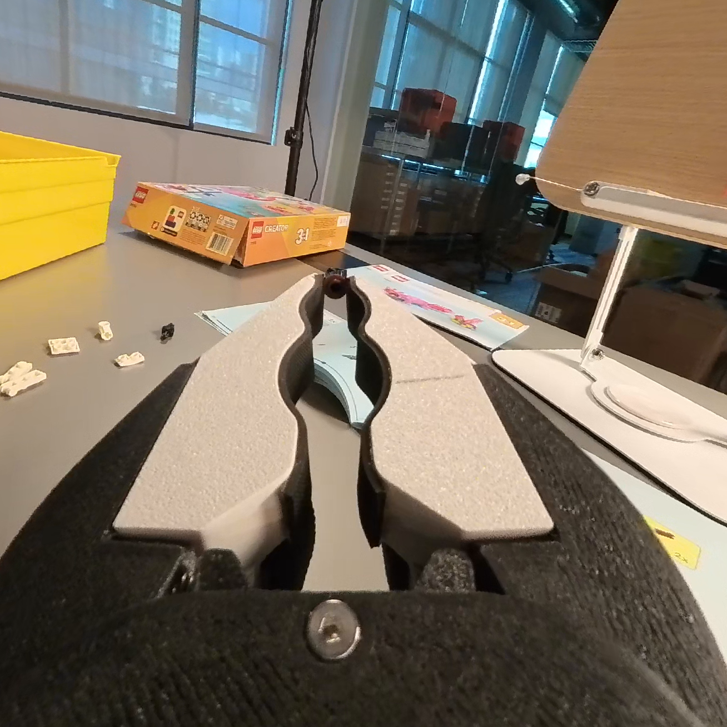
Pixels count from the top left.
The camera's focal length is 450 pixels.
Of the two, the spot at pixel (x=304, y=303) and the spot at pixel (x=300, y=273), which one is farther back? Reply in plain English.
The more distant is the spot at pixel (x=300, y=273).
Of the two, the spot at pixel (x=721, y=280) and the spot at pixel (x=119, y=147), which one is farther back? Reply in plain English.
The more distant is the spot at pixel (x=721, y=280).
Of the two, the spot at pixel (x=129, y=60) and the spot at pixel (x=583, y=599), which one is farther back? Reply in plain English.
The more distant is the spot at pixel (x=129, y=60).
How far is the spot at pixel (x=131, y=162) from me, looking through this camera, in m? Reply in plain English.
2.72 m from the camera.
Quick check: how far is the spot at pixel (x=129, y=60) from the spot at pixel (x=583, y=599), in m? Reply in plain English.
Close to 3.48 m.
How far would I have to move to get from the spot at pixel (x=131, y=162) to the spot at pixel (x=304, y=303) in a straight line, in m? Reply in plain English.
The distance is about 3.29 m.
